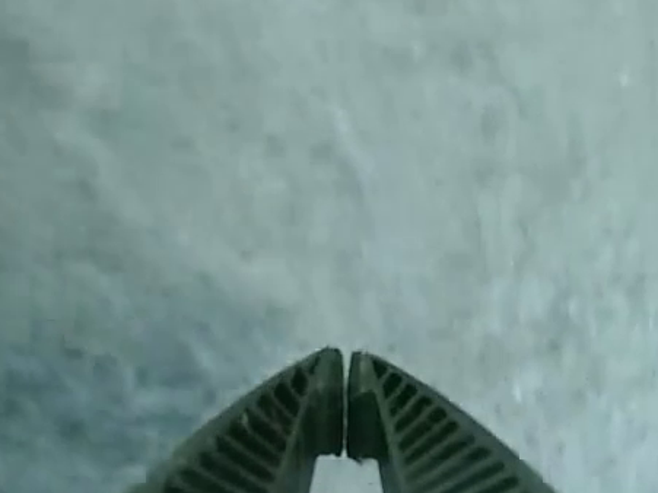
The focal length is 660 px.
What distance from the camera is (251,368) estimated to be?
19.0 centimetres

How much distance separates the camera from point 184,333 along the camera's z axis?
0.637 ft

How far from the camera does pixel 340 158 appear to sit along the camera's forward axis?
216 millimetres

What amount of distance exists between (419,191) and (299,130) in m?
0.04

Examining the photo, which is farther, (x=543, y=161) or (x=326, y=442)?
(x=543, y=161)

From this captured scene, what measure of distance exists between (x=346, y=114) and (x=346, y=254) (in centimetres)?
5.0

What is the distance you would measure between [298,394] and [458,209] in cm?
10.6

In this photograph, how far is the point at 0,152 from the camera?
213 mm

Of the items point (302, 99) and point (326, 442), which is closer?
point (326, 442)

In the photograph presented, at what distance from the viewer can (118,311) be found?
0.644 feet

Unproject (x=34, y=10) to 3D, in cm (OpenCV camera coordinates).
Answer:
(-9.8, -7.9, 23.2)

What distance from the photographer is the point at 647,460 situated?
183mm

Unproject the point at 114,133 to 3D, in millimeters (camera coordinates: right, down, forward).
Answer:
(-67, -36, 217)

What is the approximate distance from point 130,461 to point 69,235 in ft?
0.23

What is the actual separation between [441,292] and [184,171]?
3.50 inches

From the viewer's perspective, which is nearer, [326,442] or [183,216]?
[326,442]

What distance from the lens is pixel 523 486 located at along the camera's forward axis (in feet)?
0.29

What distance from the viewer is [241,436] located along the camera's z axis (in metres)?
0.11

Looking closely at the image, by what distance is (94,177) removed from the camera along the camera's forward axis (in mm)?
211

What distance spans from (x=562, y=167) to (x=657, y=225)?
3.7 centimetres

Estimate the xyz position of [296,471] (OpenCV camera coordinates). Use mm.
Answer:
(-5, 36, 106)
